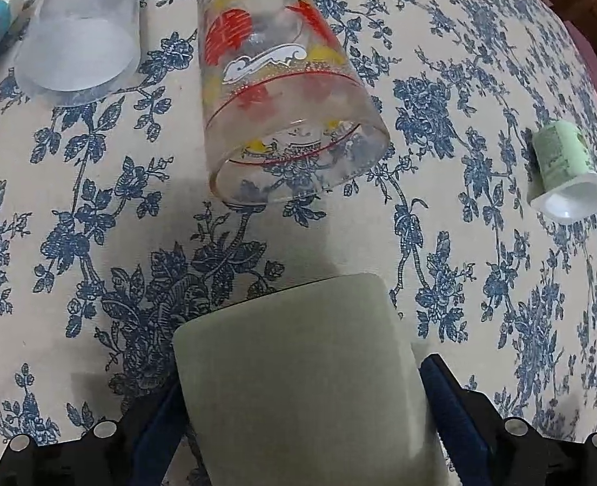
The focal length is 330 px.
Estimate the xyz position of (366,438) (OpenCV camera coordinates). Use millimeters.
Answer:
(18, 51, 76)

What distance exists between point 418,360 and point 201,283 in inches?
4.39

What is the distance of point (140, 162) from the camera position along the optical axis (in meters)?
0.132

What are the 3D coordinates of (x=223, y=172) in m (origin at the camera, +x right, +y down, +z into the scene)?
(-0.032, -0.031, 0.140)

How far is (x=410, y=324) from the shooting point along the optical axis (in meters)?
0.155

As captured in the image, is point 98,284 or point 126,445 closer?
point 126,445

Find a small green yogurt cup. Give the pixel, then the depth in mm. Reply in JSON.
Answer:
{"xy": [563, 164], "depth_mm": 177}

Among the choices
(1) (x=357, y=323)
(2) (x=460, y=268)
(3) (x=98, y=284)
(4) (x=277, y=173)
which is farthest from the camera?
(2) (x=460, y=268)

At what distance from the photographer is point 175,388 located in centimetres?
9.0

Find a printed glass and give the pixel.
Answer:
(279, 89)

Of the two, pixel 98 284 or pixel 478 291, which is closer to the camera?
pixel 98 284

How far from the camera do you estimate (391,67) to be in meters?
0.186

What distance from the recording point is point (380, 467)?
73 millimetres

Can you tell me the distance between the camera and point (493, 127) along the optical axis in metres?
0.207

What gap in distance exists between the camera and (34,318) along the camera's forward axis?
10.6cm

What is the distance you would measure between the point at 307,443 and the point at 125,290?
9.2cm

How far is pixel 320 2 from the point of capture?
18.2cm

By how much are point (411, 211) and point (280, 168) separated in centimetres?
7.2

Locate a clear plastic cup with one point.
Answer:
[82, 26]

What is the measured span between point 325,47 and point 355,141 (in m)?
0.064
